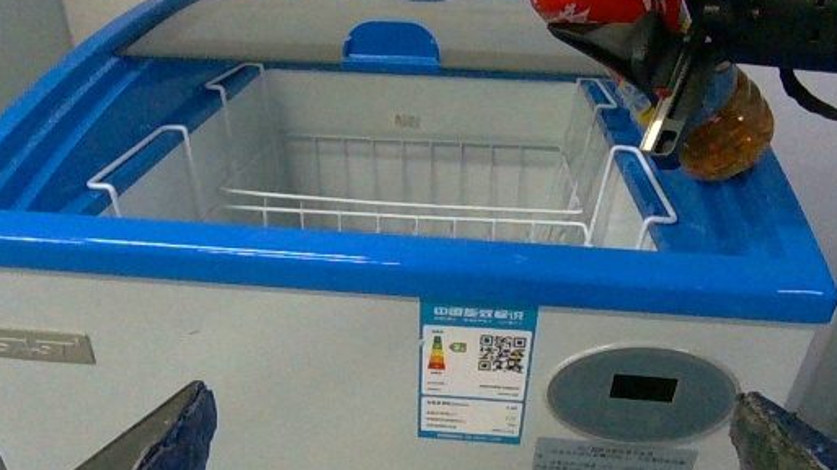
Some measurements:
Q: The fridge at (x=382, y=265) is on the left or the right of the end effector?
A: For the fridge at (x=382, y=265), it's left.
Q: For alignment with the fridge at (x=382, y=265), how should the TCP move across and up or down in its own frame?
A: Go 2.5 cm left and 9.8 cm down.
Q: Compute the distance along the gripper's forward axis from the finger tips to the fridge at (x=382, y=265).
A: Approximately 22.1 cm.
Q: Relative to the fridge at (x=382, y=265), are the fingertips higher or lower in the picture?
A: The fingertips are lower in the picture.
